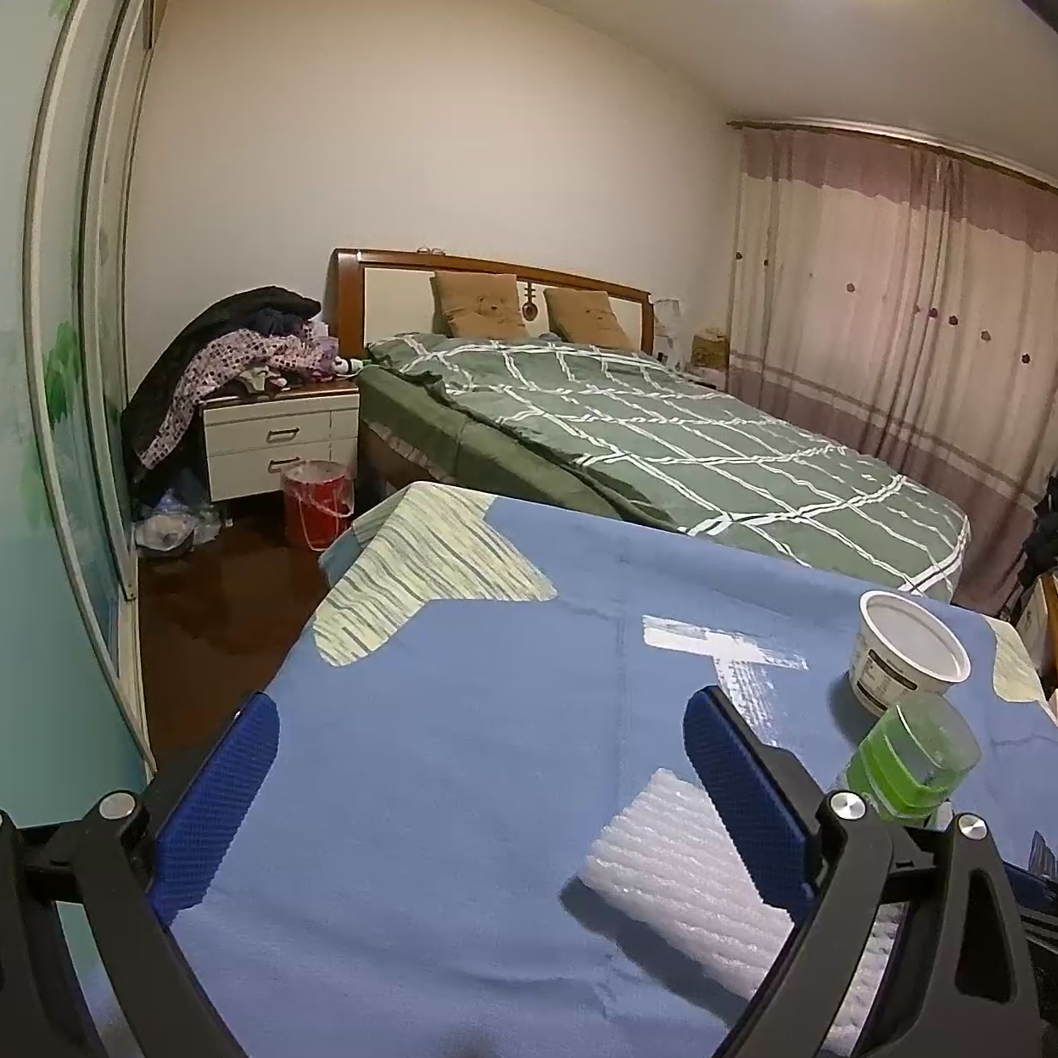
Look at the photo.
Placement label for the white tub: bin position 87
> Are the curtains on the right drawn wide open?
No, they are closed.
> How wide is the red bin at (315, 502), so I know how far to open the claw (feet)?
0.8 feet
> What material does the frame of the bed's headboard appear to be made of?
Brown wood
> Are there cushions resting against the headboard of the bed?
Yes, there are.
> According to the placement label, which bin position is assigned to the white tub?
Bin position 87
